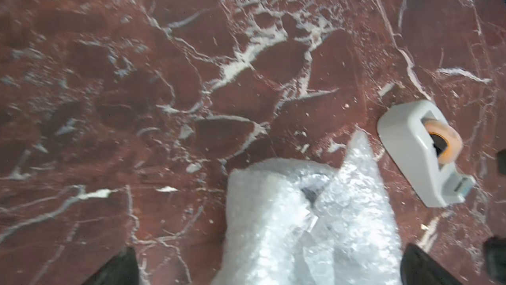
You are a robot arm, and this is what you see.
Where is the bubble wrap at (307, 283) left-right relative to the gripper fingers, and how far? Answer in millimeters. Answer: Right 25 millimeters.
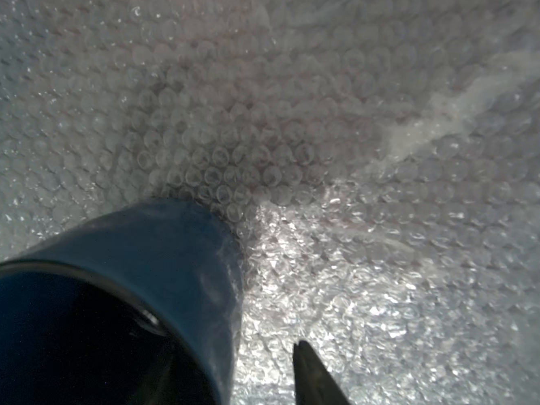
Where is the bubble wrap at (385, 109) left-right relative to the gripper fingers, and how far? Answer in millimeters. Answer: Right 68 millimeters.
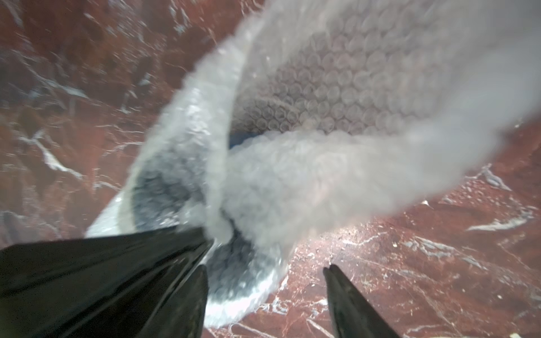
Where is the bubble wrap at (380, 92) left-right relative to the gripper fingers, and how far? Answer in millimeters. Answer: Right 82 millimeters.
